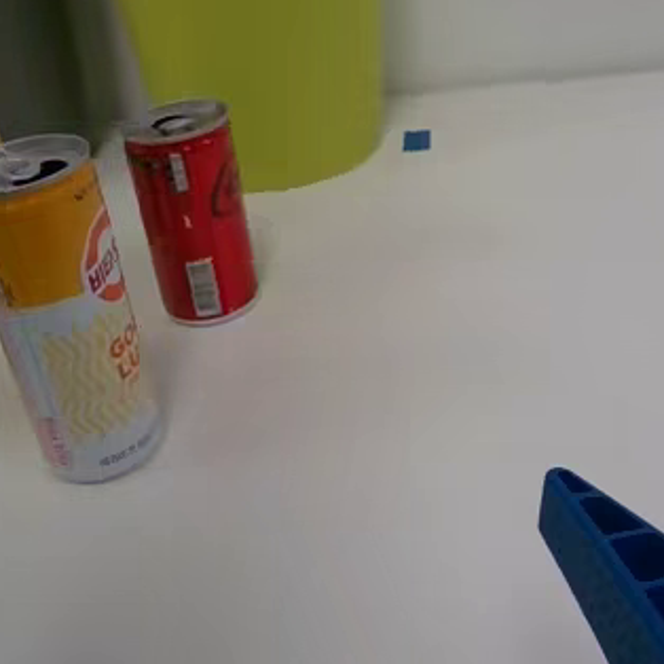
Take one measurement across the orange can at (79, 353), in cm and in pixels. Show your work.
Physical span ≈ 14.0 cm
Opposite edges: (9, 143), (120, 476)
Span in pixels = √((120 - 9)² + (476 - 143)²) = 351 px
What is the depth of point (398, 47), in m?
0.673
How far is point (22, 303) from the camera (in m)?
0.295
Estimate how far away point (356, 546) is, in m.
0.291
